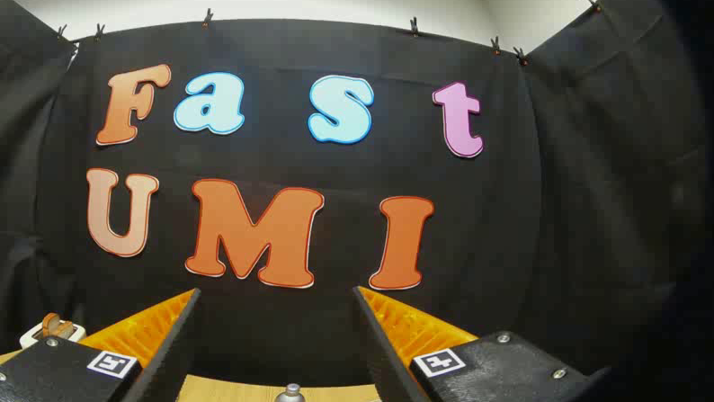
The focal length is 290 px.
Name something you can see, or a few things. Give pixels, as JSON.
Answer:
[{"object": "white holder", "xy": [53, 328]}]

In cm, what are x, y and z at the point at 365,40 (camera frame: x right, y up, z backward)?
(5.9, 59.0, -82.9)

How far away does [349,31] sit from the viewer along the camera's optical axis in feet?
2.708

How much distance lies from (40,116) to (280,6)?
1380 mm

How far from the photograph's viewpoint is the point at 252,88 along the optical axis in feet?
2.427

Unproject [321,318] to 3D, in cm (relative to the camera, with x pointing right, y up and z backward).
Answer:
(-7.4, -35.4, -71.3)

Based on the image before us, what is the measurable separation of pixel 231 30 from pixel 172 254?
0.846 meters

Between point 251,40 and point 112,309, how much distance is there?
109.9 centimetres

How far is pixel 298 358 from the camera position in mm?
693

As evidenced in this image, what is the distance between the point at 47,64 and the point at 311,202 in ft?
3.961

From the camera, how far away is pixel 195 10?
108.7 cm

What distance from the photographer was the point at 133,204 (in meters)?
0.653

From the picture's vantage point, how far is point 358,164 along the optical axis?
760 millimetres

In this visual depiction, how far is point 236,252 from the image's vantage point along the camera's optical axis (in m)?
0.687

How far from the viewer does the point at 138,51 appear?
69.2 cm

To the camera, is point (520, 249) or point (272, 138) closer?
point (272, 138)

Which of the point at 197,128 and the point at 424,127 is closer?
the point at 197,128

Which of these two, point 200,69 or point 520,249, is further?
point 520,249
